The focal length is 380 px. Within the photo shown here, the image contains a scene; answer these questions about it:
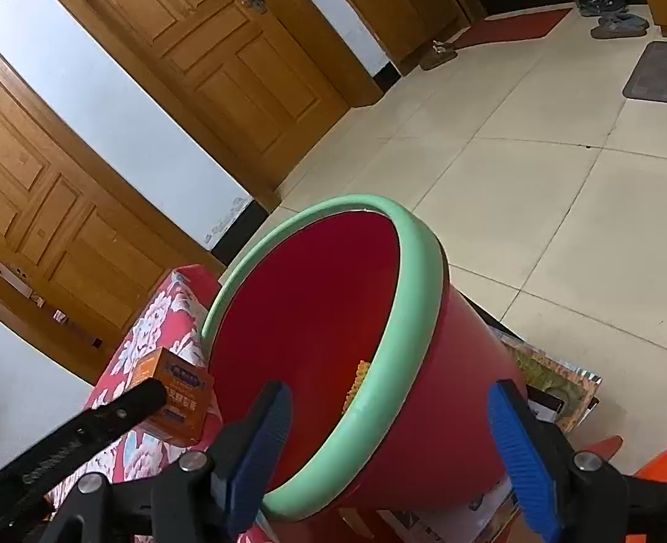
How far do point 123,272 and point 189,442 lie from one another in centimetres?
204.7

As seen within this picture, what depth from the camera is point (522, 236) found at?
32.93 inches

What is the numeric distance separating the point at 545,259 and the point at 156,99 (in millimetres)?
1742

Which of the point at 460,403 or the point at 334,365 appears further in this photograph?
the point at 334,365

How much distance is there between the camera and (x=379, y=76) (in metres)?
2.10

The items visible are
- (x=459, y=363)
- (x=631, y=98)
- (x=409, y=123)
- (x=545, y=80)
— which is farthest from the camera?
(x=409, y=123)

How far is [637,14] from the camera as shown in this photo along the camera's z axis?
104.5 centimetres

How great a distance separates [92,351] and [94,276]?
0.42 metres

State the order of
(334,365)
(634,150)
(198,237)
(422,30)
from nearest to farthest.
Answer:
(334,365), (634,150), (198,237), (422,30)

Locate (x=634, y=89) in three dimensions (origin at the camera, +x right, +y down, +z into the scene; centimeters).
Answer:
(92.5, -60.5, 83.2)

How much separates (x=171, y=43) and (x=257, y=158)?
0.86m

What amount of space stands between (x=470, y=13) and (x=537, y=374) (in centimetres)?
264.6

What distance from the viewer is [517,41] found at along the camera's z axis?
1.55 meters

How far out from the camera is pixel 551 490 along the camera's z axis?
61mm

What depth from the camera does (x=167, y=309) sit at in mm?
412

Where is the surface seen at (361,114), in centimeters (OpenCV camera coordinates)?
(14.5, -92.2, 211.7)

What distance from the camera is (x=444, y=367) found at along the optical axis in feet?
0.67

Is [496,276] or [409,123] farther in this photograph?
[409,123]

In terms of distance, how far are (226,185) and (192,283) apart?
148.9 cm

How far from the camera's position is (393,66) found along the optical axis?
82.70 inches

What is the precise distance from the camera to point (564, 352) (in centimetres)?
60.4

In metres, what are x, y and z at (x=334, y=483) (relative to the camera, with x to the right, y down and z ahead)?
(-0.002, 0.097, 0.157)
